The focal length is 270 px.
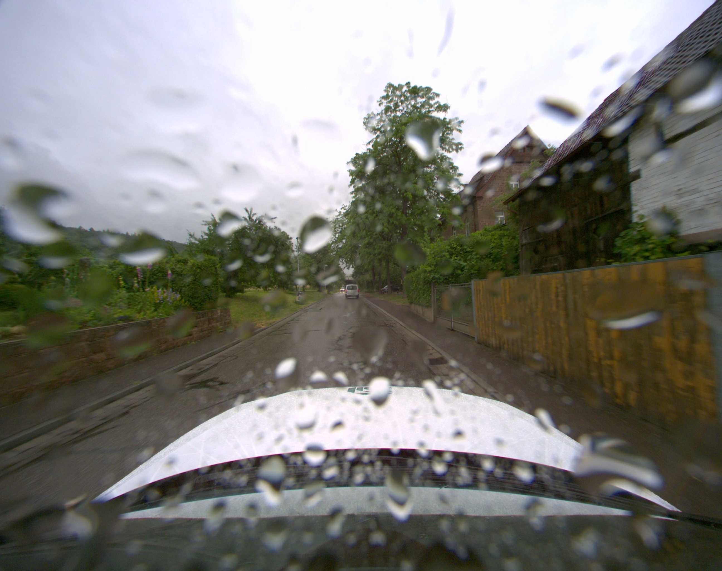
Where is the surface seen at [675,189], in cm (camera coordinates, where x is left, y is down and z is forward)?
(-558, -167, 486)

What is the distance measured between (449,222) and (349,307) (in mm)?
9063

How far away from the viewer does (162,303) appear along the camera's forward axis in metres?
8.69

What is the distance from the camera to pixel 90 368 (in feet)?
16.7

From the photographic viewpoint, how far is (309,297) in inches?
1466

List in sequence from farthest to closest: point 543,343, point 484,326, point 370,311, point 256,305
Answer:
point 256,305 → point 370,311 → point 484,326 → point 543,343

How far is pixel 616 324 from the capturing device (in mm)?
3079

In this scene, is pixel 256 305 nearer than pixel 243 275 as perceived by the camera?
Yes

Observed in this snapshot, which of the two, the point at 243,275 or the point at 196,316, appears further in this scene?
the point at 243,275

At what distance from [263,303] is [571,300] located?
59.3 ft

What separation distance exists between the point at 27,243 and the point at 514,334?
15.2m

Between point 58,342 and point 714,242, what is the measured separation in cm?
1203

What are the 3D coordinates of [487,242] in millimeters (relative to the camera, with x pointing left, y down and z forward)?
(-5124, -1705, 11412)

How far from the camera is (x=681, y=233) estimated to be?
4827 millimetres

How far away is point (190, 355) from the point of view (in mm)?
6426

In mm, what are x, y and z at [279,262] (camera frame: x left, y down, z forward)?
(6458, -1569, 20197)

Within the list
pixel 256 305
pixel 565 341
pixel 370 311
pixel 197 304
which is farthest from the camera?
pixel 256 305

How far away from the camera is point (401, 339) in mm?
7615

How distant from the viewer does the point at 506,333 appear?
5.32 meters

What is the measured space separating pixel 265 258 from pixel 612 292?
55.1ft

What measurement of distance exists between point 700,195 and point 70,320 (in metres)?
12.0

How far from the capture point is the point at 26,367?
4.13 meters

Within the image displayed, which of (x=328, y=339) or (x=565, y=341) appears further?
(x=328, y=339)
